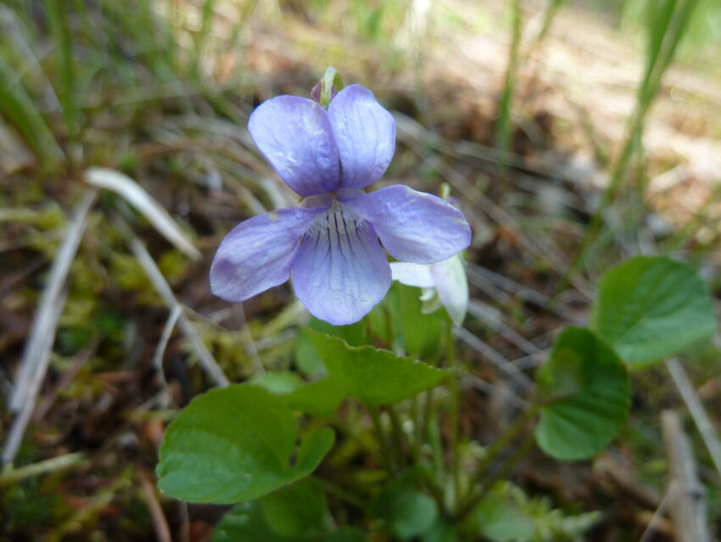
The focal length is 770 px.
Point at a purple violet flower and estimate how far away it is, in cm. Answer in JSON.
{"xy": [332, 210], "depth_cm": 6.9}
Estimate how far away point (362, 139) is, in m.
0.064
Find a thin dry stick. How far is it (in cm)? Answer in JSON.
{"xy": [50, 306], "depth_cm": 10.4}
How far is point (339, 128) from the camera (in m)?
0.064
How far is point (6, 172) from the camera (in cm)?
12.6
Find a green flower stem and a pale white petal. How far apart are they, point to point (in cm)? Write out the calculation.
Green flower stem: at (454, 410), depth ~ 8.8 cm
Pale white petal: at (452, 286), depth ~ 7.2 cm
Gap across the image ~ 1.5 cm
Depth gap = 8.8 - 7.2 = 1.6 cm
Straight-line distance = sqrt(gap across the image**2 + depth gap**2) = sqrt(1.5**2 + 1.6**2) = 2.2 cm
